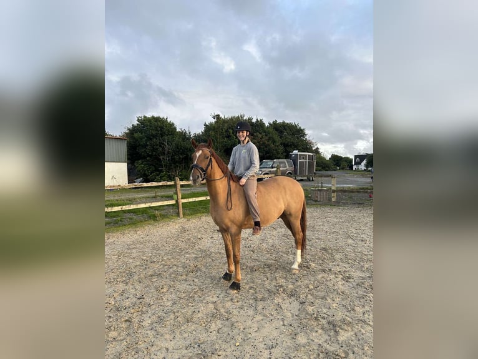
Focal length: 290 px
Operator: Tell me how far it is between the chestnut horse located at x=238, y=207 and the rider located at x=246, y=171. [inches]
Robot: That's roughly 20.8 in.
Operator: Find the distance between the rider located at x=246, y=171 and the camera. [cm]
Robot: It's about 412.5 cm away.
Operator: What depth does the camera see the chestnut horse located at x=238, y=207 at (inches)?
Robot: About 158.5 in.
